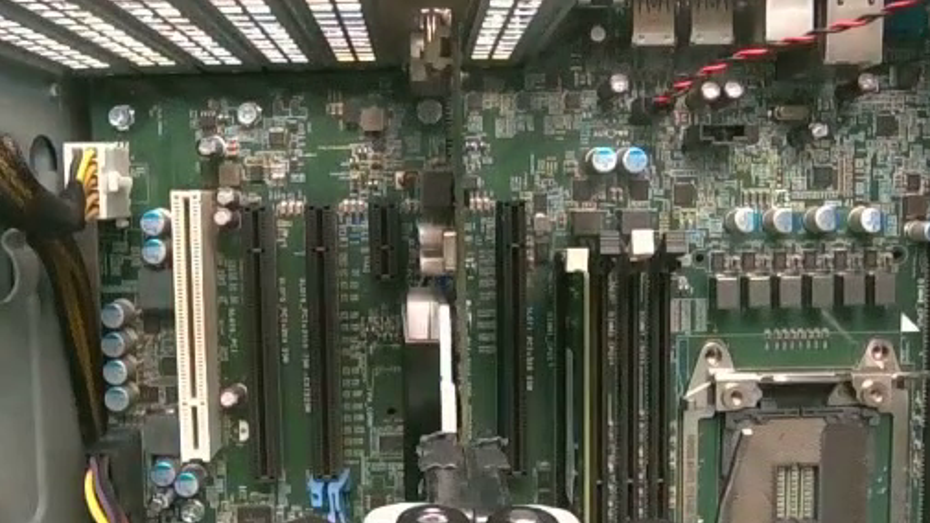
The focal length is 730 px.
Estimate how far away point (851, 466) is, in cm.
24.0
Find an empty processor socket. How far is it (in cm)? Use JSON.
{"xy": [790, 485], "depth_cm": 24.1}
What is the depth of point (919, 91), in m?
0.236
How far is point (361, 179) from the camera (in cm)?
23.7
